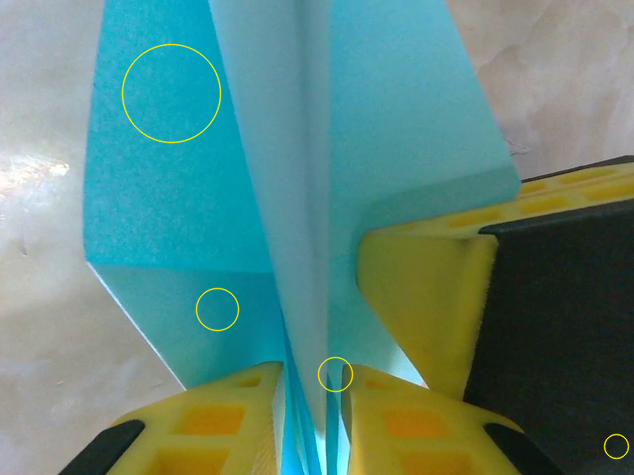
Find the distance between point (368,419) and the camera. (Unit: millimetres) 66 mm.
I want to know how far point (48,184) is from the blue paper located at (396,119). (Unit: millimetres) 76 mm.
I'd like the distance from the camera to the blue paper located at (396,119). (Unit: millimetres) 88 mm.
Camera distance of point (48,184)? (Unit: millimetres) 79 mm.
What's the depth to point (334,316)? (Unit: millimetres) 102 mm.
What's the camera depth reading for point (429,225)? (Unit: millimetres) 84 mm.
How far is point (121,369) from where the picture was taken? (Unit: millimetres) 94 mm.
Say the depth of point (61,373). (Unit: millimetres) 89 mm.
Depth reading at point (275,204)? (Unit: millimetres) 94 mm.
